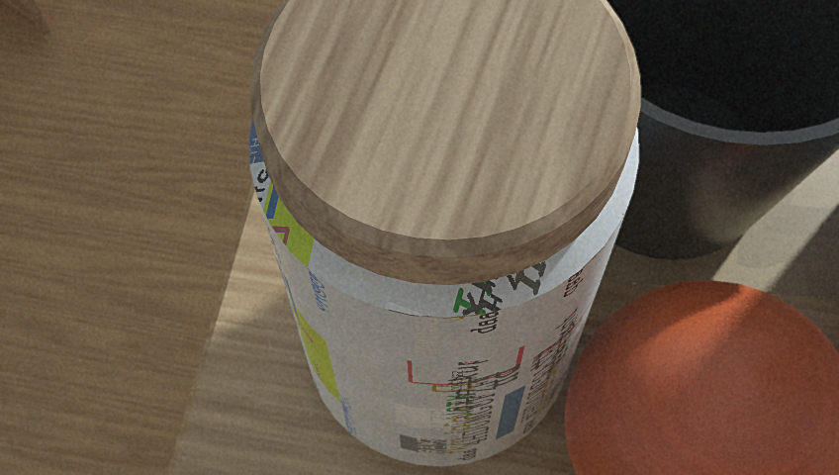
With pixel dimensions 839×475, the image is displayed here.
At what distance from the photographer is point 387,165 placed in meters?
0.17

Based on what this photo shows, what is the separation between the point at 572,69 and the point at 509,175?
0.02 m

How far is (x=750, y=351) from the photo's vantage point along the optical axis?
0.733 feet

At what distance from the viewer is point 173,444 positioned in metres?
1.13

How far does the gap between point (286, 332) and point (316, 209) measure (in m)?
0.13

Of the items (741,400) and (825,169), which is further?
(825,169)

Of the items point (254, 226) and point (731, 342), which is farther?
point (254, 226)

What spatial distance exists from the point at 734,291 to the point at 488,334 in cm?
7.6

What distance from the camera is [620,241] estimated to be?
0.993 ft

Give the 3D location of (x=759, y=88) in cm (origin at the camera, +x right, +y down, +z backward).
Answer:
(9.8, -4.3, -30.7)

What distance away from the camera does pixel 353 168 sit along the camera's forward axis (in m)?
0.17

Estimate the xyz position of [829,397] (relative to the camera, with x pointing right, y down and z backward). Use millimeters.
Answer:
(86, 34, -225)

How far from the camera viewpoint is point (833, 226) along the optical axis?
30.9cm

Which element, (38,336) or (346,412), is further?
(38,336)

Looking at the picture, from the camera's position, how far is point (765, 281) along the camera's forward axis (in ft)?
0.99

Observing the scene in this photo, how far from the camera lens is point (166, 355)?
3.840 feet
